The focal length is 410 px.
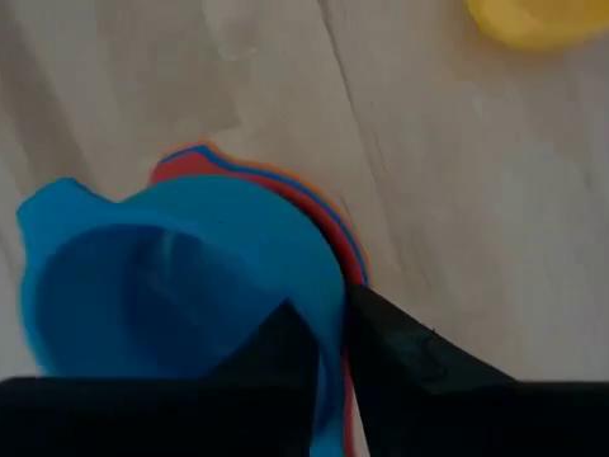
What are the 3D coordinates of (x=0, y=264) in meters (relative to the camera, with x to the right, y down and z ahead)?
(-0.130, 0.016, 0.173)

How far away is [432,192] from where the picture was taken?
171mm

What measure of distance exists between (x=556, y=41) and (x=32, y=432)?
0.654ft

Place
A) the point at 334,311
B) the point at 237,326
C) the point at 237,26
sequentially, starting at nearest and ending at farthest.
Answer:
the point at 334,311 → the point at 237,326 → the point at 237,26

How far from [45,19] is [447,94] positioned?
168 millimetres

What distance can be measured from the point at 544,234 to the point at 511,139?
0.139 feet

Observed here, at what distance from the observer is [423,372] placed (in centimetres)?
6.2

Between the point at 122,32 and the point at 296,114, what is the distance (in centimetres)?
7.9

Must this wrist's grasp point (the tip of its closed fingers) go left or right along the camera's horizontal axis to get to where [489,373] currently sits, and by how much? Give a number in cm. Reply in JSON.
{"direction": "right", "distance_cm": 1.9}

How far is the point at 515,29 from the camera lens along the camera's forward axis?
0.158 meters

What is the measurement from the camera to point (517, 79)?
0.168 metres

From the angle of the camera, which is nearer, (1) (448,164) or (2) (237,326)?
(2) (237,326)

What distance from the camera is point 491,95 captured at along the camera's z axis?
0.554 feet

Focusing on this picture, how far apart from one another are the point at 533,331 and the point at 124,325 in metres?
0.161

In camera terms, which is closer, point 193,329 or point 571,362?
point 193,329

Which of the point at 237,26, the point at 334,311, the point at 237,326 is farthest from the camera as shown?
the point at 237,26

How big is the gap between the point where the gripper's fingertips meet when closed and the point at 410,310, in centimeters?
7.5

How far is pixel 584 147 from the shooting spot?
17.0cm

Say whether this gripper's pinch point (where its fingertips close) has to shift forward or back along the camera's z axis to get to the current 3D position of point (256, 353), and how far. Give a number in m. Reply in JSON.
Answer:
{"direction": "back", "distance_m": 0.044}

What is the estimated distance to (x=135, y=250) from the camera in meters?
0.115

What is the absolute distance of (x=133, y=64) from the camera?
0.168 metres

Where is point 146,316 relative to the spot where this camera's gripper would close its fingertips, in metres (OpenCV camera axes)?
(-0.055, 0.005, 0.008)

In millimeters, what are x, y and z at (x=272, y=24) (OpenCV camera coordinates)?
(-13, -83, 167)

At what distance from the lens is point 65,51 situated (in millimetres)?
168

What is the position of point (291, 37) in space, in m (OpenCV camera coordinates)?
(-0.005, -0.078, 0.167)

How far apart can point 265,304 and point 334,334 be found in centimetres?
3.0
